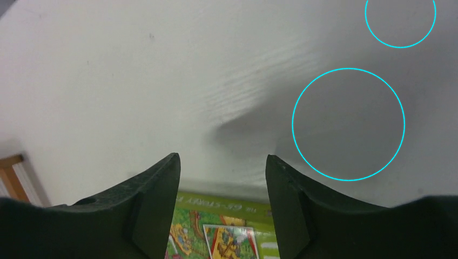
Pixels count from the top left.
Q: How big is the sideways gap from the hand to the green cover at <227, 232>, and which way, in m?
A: 0.003 meters right.
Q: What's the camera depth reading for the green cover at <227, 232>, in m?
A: Looks like 0.158 meters.
